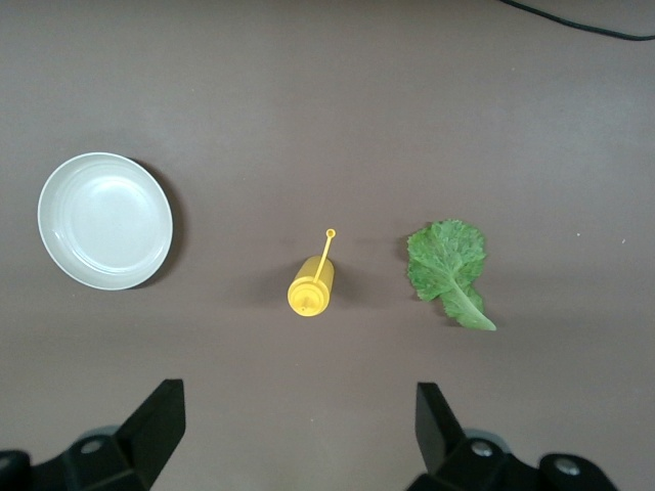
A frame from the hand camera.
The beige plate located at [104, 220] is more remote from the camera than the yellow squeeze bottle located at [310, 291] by 14.5 cm.
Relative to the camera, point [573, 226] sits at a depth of 56.1 cm.
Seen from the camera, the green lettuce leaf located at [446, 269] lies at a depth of 55.4 cm.
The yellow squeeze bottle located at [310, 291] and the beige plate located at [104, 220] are 35.5 cm apart.
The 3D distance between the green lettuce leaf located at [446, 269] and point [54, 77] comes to 61.8 cm.
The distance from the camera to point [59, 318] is 61.7 cm.
